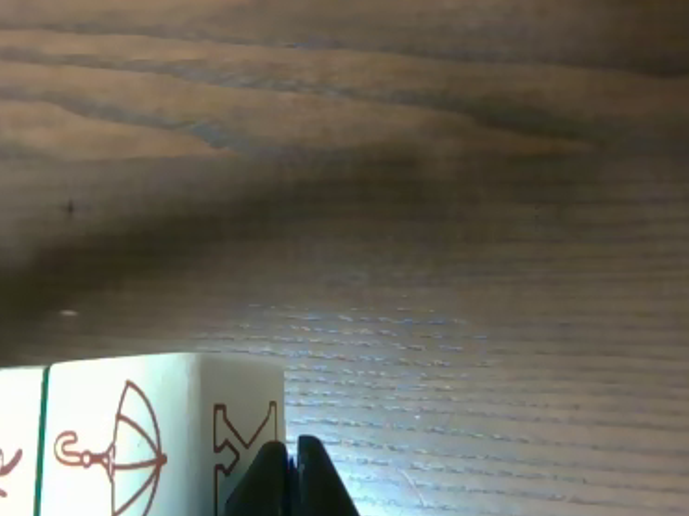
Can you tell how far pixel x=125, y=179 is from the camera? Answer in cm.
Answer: 19.2 cm
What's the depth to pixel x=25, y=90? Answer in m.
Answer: 0.197 m
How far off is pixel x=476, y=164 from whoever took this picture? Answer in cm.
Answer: 18.0 cm
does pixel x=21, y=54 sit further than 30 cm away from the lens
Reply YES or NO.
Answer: NO
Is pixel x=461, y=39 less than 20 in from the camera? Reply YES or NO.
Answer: YES
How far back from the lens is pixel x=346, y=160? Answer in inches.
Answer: 7.2 in
